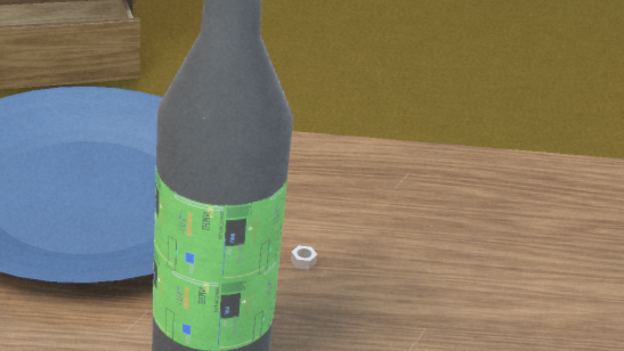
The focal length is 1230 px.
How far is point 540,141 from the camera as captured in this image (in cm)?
241.3

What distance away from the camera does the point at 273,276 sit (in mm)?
741

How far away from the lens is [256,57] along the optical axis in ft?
2.161

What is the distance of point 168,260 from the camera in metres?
0.720

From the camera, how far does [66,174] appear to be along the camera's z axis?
0.941 m

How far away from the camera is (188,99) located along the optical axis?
2.174ft

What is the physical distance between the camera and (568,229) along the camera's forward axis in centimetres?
95.0

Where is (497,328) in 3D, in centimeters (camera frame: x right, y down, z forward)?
(12.9, 10.7, 84.6)

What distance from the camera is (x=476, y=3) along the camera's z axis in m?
2.885

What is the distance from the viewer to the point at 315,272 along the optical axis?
2.881 ft
